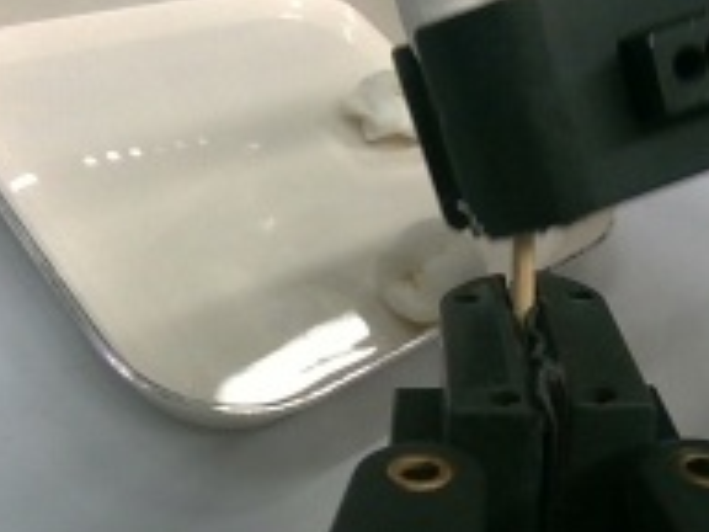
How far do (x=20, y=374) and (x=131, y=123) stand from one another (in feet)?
0.260

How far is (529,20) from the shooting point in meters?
0.080

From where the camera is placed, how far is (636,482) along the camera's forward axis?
0.070 meters

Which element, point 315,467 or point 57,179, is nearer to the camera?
point 315,467

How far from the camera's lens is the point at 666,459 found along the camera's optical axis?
7.1cm

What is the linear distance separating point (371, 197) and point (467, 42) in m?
0.142

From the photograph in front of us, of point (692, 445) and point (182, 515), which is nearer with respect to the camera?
point (692, 445)

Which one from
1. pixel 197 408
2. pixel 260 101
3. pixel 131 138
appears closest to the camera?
pixel 197 408

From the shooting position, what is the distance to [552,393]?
8.3 cm

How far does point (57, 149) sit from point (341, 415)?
9.8 cm

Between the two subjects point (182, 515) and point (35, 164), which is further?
point (35, 164)

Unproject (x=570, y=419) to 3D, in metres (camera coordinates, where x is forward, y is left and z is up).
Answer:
(0.076, -0.021, -0.015)

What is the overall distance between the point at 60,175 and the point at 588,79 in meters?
0.154

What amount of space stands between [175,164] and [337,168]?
4.4cm

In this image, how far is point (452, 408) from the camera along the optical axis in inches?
3.11

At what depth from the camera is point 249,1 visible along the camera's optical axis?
0.882 feet

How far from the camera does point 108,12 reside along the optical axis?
247 mm

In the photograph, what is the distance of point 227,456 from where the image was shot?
0.167 m

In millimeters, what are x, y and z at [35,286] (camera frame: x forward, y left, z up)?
(183, 69, -5)

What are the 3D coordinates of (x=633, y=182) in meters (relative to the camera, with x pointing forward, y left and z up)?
(0.083, -0.030, 0.009)

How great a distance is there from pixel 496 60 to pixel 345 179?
146mm

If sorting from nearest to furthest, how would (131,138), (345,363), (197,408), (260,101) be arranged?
(197,408)
(345,363)
(131,138)
(260,101)

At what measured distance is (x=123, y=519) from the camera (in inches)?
6.05
